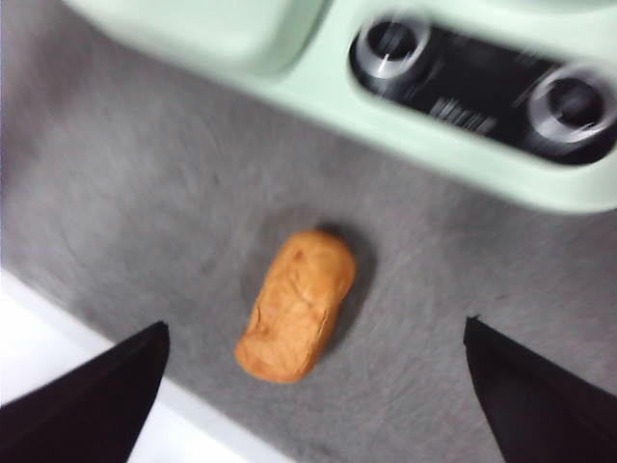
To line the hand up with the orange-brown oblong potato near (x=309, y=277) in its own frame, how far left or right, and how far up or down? 0.4 cm left, 3.9 cm down
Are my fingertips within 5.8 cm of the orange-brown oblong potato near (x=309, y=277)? no
